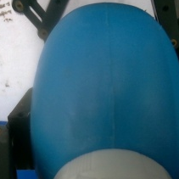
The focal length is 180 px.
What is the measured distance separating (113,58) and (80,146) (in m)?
0.03

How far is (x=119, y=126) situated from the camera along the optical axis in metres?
0.06

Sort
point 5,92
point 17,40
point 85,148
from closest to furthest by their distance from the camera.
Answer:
point 85,148
point 17,40
point 5,92

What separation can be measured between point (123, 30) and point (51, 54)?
2.9 centimetres

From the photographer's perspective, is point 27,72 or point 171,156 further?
point 27,72

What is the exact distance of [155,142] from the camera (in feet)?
0.21

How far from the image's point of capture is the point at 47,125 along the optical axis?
6.7cm

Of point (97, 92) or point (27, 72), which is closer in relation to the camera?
point (97, 92)

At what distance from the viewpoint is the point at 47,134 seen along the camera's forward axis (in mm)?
66

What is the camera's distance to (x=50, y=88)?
68mm

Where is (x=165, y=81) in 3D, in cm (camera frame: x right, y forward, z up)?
(2.7, 6.8, 0.3)

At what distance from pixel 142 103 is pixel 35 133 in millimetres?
42

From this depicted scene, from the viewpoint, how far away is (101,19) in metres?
0.07

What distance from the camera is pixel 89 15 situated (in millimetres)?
73

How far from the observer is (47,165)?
0.219 ft

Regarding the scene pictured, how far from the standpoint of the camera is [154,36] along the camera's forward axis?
0.07 meters

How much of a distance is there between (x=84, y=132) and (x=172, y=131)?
3.2 centimetres

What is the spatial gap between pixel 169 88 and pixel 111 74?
0.073 ft

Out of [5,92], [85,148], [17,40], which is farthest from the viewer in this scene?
[5,92]

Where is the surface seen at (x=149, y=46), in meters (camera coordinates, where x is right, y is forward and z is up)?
(0.022, 0.069, 0.016)

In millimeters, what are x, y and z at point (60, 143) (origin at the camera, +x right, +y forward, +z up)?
(-10, 64, -19)

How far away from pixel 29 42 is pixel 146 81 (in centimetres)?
27.8

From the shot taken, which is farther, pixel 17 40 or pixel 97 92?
pixel 17 40
